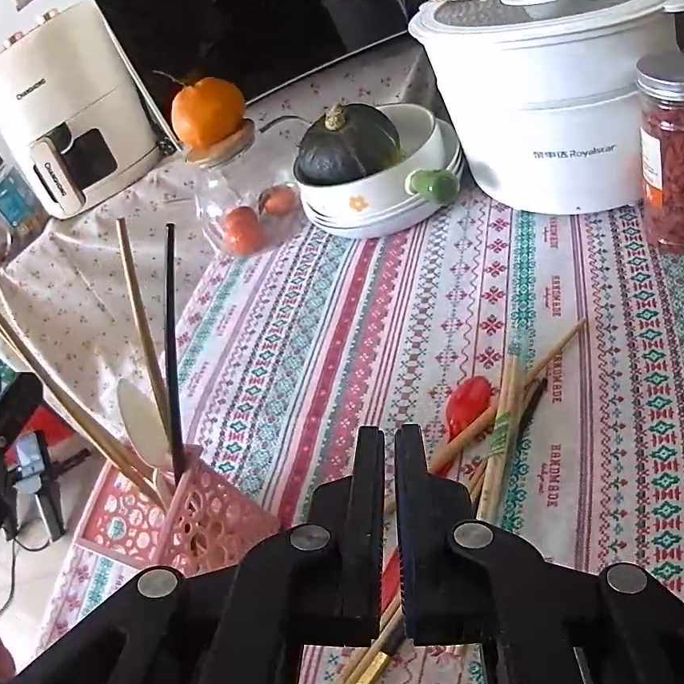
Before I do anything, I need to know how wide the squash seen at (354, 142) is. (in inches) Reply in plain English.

A grasp on the squash seen at (354, 142) requires a jaw opening of about 3.8in.

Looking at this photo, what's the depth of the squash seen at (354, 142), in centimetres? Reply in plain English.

Seen from the camera, the squash seen at (354, 142) lies at a depth of 43.0cm.

